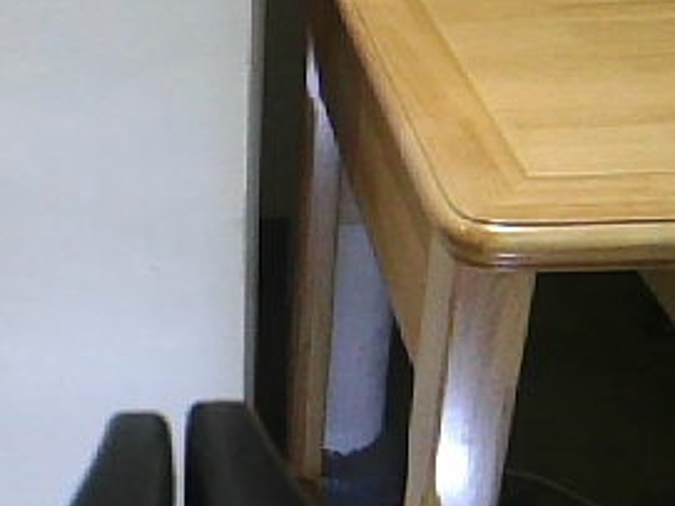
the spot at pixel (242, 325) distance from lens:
0.93 m
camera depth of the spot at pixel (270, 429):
1.29 m
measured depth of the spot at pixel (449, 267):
0.59 m
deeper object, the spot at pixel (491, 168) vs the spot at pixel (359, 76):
the spot at pixel (359, 76)
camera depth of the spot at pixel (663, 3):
0.78 m
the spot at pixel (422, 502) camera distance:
0.68 m
